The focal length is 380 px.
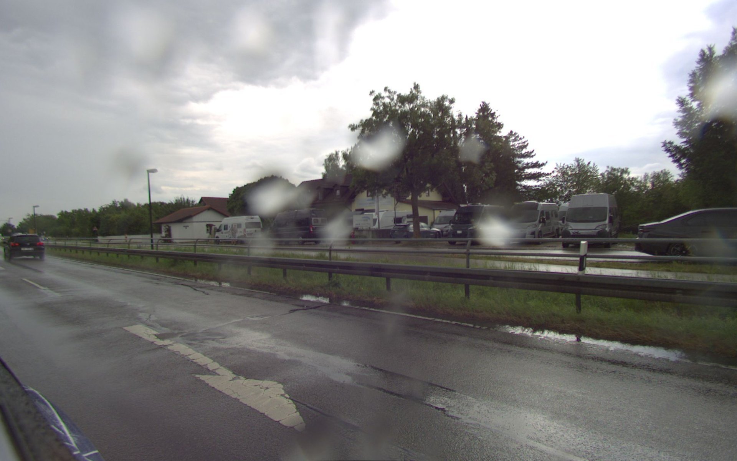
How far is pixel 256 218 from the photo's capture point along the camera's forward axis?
121ft

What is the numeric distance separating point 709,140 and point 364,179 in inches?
841

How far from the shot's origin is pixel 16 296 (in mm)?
9537

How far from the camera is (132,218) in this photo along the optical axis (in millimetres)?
55931

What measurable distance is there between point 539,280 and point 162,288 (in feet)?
32.3

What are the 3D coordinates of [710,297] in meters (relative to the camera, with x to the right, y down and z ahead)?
(4.52, 0.86, 4.98)

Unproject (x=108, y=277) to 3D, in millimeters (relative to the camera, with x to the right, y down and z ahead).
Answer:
(-9088, 1694, 13662)

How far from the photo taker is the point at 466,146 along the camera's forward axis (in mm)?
22519

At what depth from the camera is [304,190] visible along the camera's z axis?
174 ft

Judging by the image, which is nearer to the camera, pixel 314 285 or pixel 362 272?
pixel 362 272

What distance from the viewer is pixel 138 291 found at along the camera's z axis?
10.1 metres

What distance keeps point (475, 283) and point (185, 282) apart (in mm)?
9131

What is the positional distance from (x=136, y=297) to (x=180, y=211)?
5187cm

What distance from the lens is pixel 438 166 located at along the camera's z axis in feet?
70.8

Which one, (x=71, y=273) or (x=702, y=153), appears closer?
(x=71, y=273)

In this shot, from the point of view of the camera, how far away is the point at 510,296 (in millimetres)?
7778

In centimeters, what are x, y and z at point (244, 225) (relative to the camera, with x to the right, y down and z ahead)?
(-1099, -31, 3552)

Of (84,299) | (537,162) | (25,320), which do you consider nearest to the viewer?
(25,320)

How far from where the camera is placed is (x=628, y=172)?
29.6 m

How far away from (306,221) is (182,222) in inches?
1036

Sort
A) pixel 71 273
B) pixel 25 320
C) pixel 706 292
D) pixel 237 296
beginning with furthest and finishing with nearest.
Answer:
pixel 71 273 > pixel 237 296 > pixel 25 320 > pixel 706 292

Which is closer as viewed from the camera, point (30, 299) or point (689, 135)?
point (30, 299)

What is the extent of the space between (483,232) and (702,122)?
53.0 ft
